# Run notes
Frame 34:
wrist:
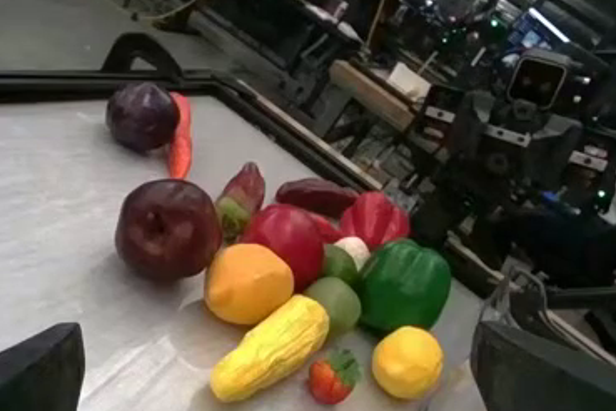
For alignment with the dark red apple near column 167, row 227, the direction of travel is left.
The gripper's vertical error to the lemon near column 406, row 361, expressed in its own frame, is 15 centimetres down.
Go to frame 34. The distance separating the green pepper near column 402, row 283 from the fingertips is 35 centimetres.
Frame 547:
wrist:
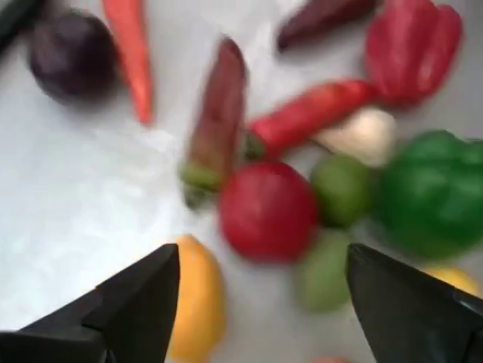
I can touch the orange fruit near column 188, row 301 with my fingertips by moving 3 centimetres left, 7 centimetres down and 8 centimetres forward.
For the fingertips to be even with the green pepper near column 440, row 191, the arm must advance 10 centimetres.
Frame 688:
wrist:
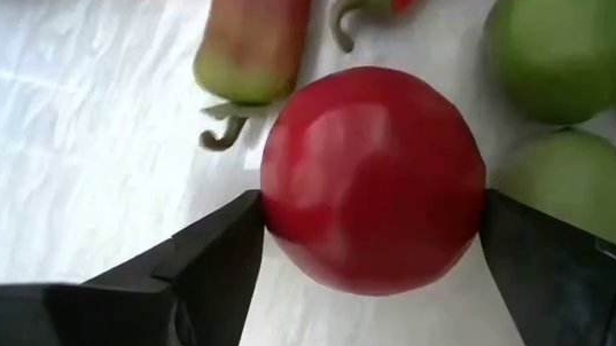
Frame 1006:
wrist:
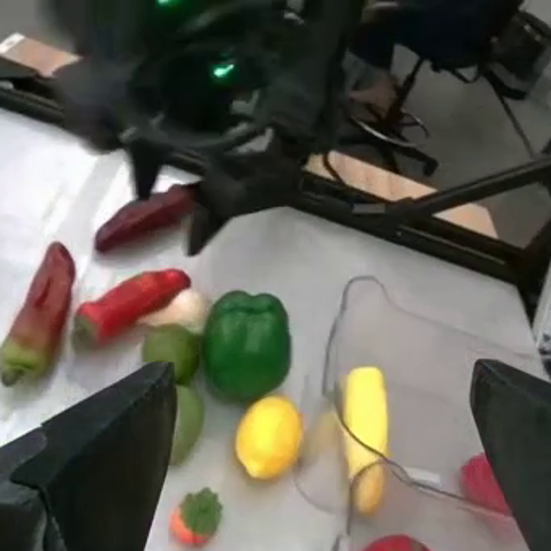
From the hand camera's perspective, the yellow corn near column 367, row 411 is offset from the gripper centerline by 19 centimetres down.
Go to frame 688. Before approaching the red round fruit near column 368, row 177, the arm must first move 0 centimetres left and 2 centimetres up.
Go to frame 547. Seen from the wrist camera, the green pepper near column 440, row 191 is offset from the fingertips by 11 centimetres right.
